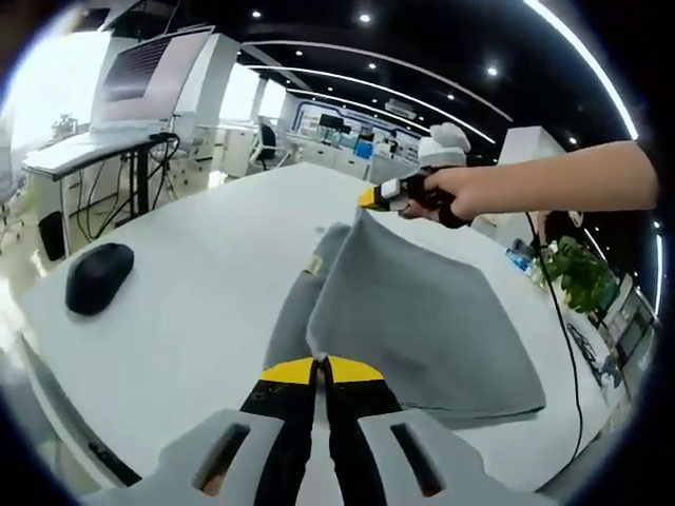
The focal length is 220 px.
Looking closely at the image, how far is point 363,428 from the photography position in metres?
0.053

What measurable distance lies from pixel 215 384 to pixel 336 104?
21.368ft

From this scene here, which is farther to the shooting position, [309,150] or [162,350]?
[309,150]

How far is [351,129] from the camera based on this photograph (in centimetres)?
531.7

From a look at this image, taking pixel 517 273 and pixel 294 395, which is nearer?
pixel 294 395

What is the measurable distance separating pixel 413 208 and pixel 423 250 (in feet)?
0.565

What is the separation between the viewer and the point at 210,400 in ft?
0.359

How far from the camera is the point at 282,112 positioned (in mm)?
5047

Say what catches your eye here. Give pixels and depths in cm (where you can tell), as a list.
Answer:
- black mouse (98, 277)
- white table (200, 274): 20.4 cm
- grey towel (422, 316): 24.9 cm

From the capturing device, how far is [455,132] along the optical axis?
22.7 cm

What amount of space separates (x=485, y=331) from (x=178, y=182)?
309.6 centimetres

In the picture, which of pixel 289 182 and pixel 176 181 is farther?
pixel 176 181

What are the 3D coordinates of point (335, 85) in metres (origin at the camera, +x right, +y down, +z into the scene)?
(0.174, -4.636, 4.758)

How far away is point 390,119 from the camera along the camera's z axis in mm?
5074

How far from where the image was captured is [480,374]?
0.187 meters

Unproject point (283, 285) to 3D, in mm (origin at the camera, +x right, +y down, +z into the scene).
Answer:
(-50, 30, 235)

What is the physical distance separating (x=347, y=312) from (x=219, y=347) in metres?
0.125

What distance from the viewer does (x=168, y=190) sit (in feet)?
6.550
